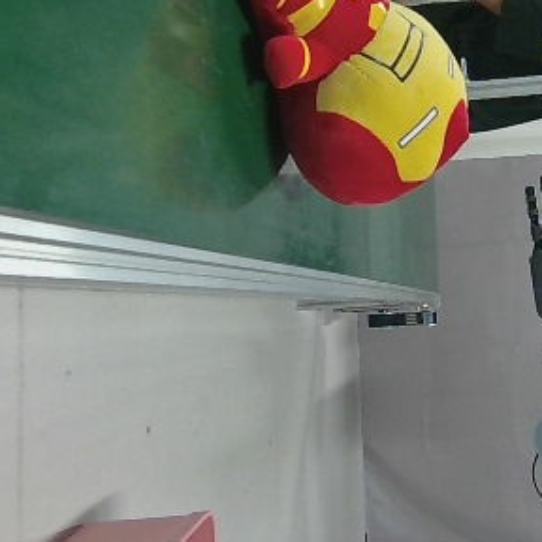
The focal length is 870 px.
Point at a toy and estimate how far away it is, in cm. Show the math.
Pixel: (366, 76)
Opposite edges: (280, 119), (398, 3)
Apparent size = √((398 - 280)² + (119 - 3)²) = 165 px
True size ≈ 10.4 cm
Distance from the camera = focal length × true size / apparent size = 870 × 10.4 / 165 = 54.8 cm
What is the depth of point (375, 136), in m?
0.541
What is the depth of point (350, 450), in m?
1.622
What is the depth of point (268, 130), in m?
0.537
